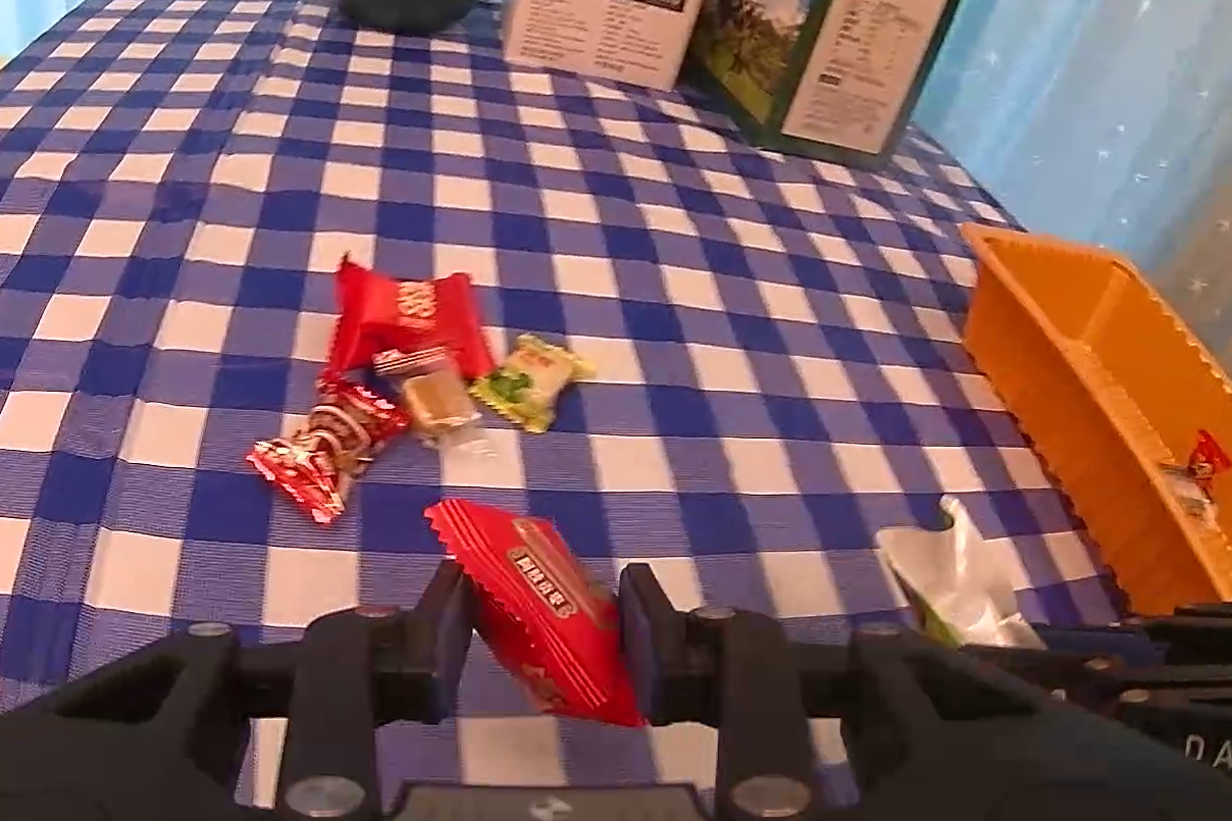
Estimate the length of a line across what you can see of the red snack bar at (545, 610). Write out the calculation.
Physical span ≈ 2.4 cm
Edge pixels: (485, 640), (596, 586)
Apparent span = √((596 - 485)² + (640 - 586)²) = 123 px
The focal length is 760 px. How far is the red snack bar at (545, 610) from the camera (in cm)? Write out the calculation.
Distance from the camera = focal length · physical span / apparent span = 760 · 2.4 / 123 = 14.8 cm
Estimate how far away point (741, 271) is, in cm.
38.3
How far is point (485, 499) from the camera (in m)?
0.251
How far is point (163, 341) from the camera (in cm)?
26.1
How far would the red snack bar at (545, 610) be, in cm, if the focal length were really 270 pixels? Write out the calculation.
Distance from the camera = focal length · physical span / apparent span = 270 · 2.4 / 123 = 5.3 cm
